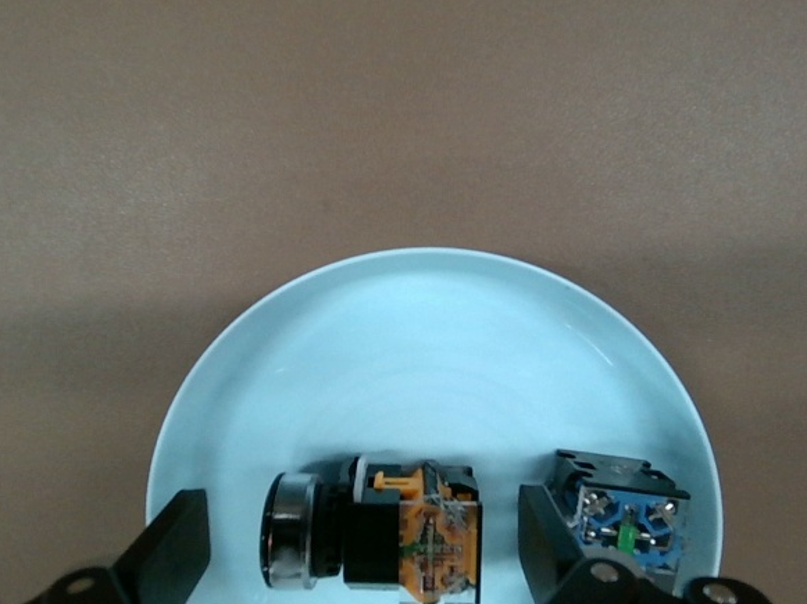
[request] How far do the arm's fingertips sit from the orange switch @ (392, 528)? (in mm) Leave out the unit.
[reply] 12
